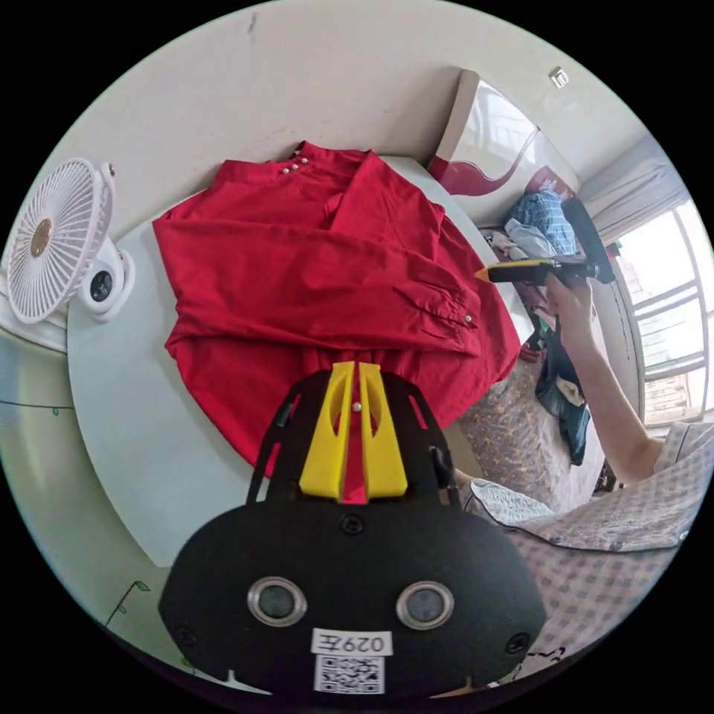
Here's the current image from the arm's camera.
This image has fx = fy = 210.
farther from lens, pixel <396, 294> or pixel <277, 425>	pixel <396, 294>
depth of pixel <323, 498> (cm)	6.0
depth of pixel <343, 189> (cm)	27.6
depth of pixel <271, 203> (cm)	24.6
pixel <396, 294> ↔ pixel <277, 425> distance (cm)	22.9
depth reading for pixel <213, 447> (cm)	19.7
